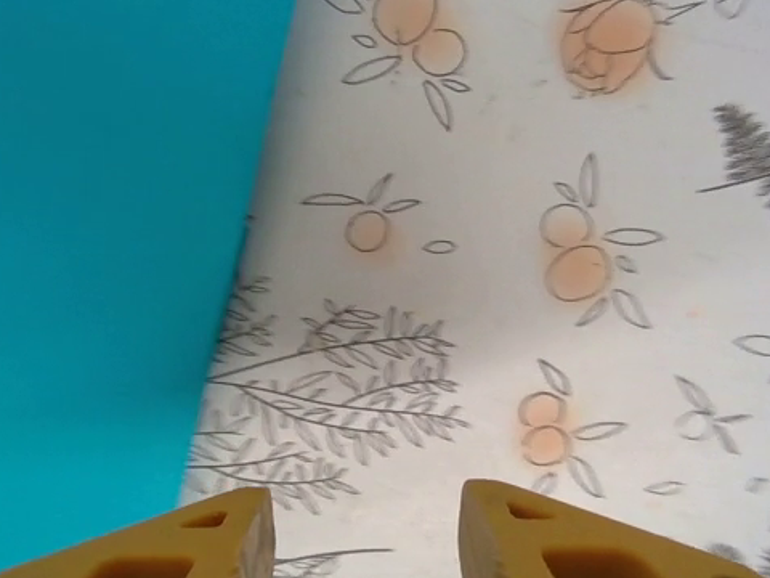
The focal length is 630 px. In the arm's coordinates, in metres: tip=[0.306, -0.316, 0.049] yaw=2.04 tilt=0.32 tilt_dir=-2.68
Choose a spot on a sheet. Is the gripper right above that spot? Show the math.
Sheet: at (559, 256)
Going straight down, the gripper lands at: (366, 422)
Error right in the image ~ 0.039 m
Error up in the image ~ 0.034 m
Image right, in the arm's axes = (cos(yaw), sin(yaw)) = (cos(2.04), sin(2.04)) = (-0.452, 0.892)
Image up, in the arm's axes = (-sin(yaw), cos(yaw)) = (-0.892, -0.452)
Move = error right * image right + error up * image up = 0.039 * (-0.452, 0.892) + 0.034 * (-0.892, -0.452) = (-0.048, 0.019) m
New position = tip + move = (0.306, -0.316) + (-0.048, 0.019) = (0.258, -0.297) m
Length of the move = sqrt((-0.048)**2 + 0.019**2) = 0.052 m
Lined up (within 0.02 m)? 0.052 >= 0.02, so no
